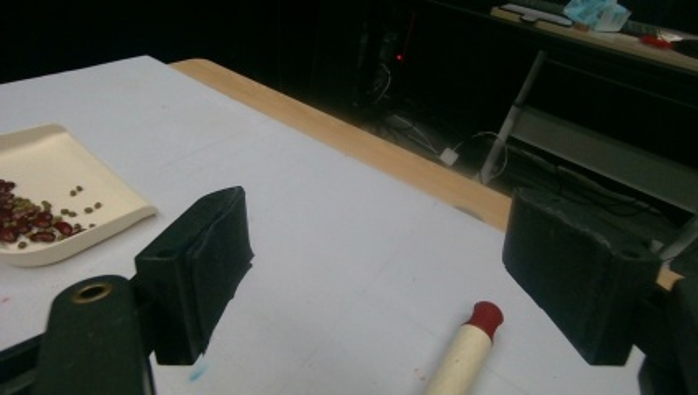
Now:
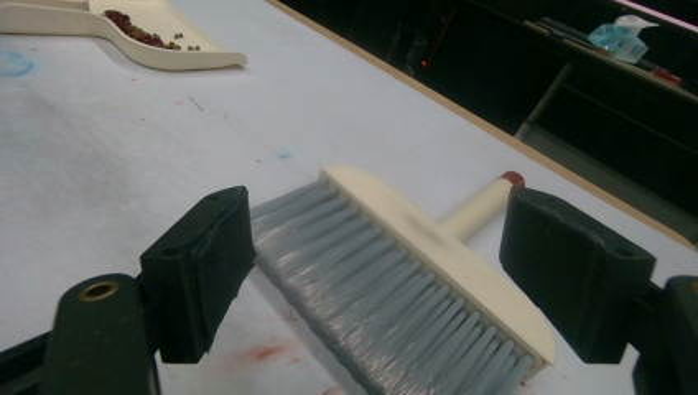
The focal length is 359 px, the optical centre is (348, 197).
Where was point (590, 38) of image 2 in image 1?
[565, 12]
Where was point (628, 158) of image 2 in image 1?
[629, 125]
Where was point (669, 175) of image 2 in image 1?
[676, 136]
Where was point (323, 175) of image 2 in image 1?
out of view
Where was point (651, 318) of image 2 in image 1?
on the gripper
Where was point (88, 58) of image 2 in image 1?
out of view
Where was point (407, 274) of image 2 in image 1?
out of view
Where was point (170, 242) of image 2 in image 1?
on the gripper
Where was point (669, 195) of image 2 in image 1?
[680, 156]
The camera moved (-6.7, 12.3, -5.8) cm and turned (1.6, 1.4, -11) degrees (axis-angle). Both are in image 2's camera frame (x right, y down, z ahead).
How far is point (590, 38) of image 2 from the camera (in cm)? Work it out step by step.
In image 1: (565, 12)
Lens distortion: small
Without the rotation = (565, 12) rotated by (-1.6, -1.4, 11) degrees = (580, 70)
Disparity in y = 70 - 38 = 32 px
Pixels from centre = 70 - 197 = -127 px
Depth = (focal length * move down - pixels from centre * move ahead) / disparity = (359 * 12.3 - (-127) * (-5.8)) / 32 = (4415.7 - 736.6) / 32 = 3679.1 / 32 = 115.0 cm
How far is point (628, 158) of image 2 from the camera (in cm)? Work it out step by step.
In image 1: (629, 125)
Lens distortion: small
Without the rotation = (629, 125) rotated by (-1.6, -1.4, 11) degrees = (622, 189)
Disparity in y = 189 - 158 = 31 px
Pixels from centre = 189 - 197 = -8 px
Depth = (focal length * move down - pixels from centre * move ahead) / disparity = (359 * 12.3 - (-8) * (-5.8)) / 31 = (4415.7 - 46.4) / 31 = 4369.3 / 31 = 140.9 cm
